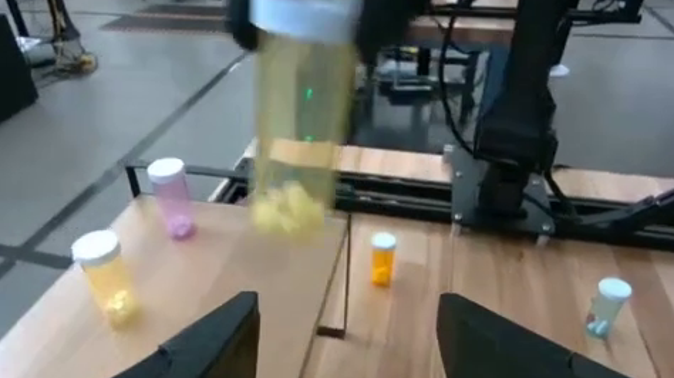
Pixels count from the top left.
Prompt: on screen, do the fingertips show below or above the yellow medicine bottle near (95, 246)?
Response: Below

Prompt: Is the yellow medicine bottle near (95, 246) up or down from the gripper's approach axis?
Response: Down

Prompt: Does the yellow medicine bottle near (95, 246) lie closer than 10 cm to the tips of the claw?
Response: No

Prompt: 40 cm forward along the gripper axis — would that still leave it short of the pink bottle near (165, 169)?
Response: No

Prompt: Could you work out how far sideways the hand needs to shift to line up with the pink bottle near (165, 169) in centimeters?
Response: Left: 12.2 cm

